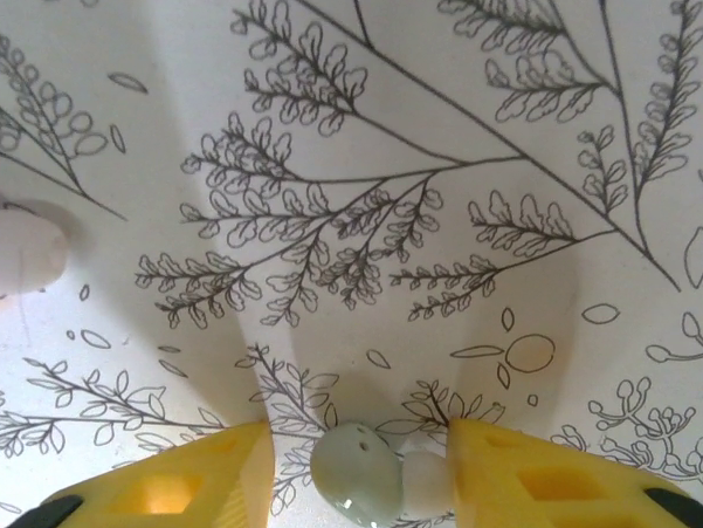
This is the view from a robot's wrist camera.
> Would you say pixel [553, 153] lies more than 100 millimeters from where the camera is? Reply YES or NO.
NO
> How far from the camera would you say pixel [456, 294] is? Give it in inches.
3.0 inches
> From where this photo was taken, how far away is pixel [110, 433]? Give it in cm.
9.1 centimeters
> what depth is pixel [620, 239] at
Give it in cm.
7.2 centimeters
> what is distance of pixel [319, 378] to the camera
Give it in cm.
8.5 centimeters
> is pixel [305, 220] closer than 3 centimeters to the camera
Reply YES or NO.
NO
